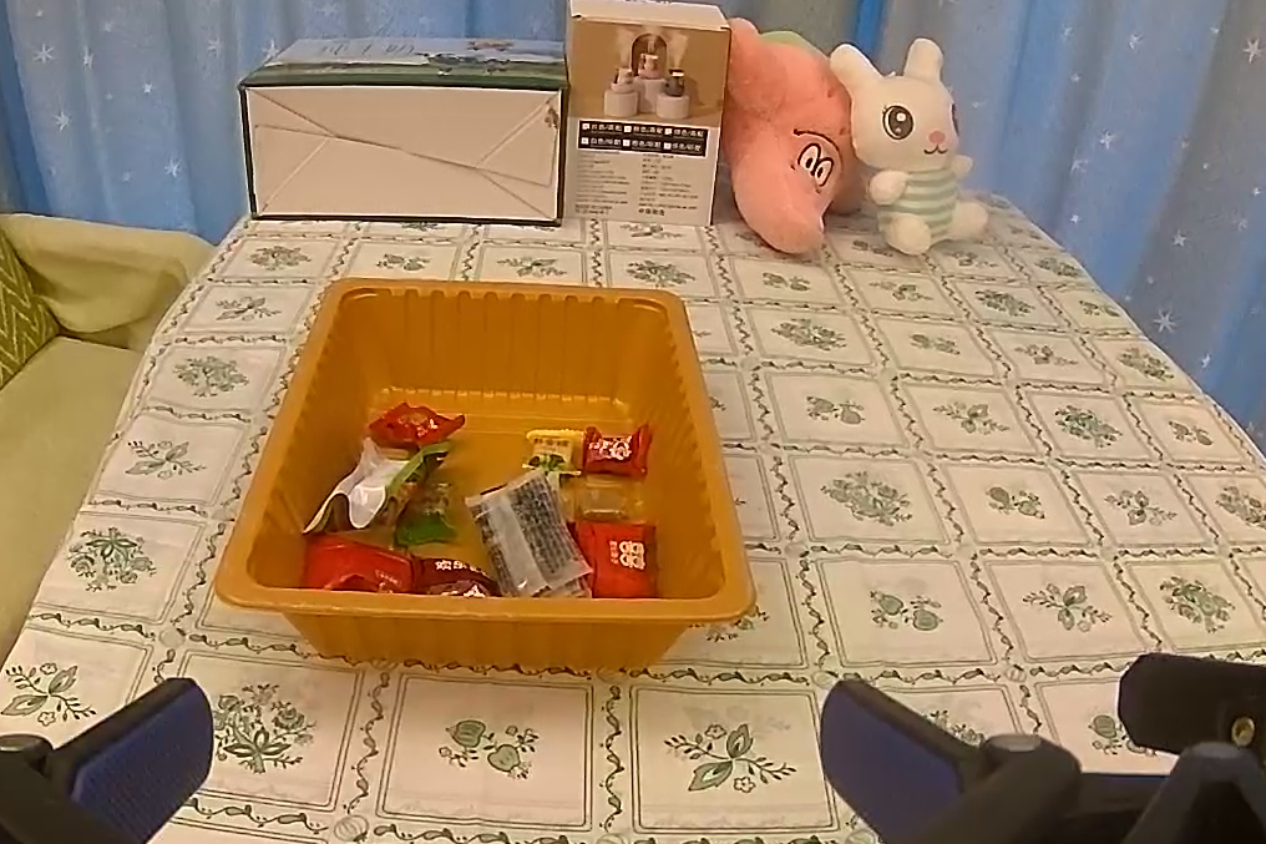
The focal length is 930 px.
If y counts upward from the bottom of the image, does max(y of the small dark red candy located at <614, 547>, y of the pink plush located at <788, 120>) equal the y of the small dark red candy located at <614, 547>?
No
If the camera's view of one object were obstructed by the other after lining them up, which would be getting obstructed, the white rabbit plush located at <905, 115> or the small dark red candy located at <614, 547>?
The white rabbit plush
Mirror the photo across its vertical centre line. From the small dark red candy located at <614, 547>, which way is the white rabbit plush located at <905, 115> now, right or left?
Left
